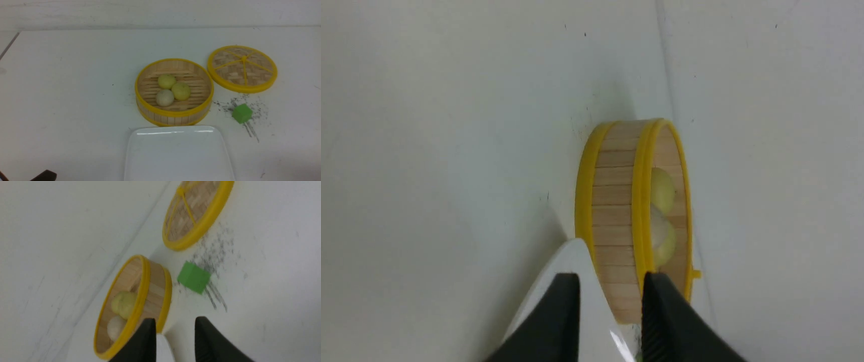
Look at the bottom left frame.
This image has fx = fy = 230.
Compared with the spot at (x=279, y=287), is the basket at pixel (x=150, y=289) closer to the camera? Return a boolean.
False

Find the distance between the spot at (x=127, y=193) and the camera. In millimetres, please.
783

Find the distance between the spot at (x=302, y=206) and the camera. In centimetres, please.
26.8

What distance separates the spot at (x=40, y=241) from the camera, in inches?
33.0

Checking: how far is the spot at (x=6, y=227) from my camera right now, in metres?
0.793

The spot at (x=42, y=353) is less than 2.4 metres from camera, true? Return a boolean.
True

